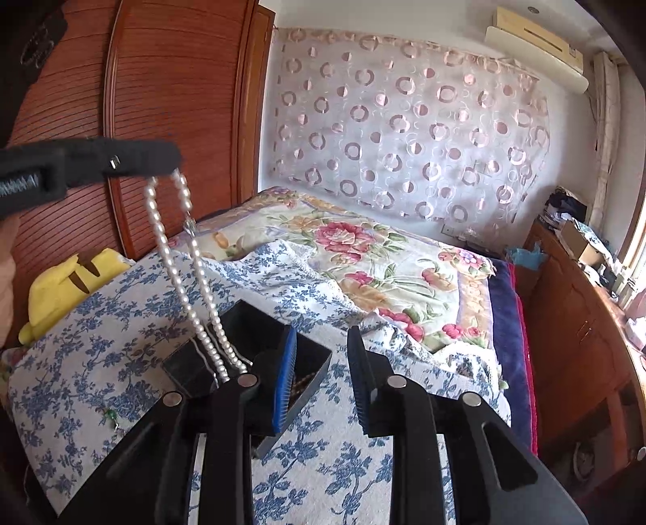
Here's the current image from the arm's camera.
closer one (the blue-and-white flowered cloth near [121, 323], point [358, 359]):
point [358, 359]
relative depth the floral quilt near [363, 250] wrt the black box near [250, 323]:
803 mm
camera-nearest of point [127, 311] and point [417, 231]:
point [127, 311]
